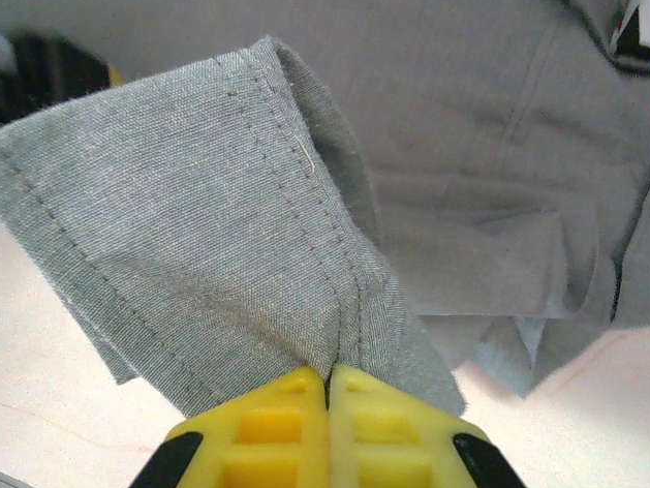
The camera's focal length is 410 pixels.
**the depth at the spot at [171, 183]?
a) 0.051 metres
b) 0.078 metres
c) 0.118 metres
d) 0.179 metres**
b)

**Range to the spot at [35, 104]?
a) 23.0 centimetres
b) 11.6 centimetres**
a)

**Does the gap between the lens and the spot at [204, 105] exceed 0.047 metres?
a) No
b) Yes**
b)

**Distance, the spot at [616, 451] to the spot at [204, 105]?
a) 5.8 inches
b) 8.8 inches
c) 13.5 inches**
c)

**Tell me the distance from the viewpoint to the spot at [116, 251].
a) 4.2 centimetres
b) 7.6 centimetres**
b)

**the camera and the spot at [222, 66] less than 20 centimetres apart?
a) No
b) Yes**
b)

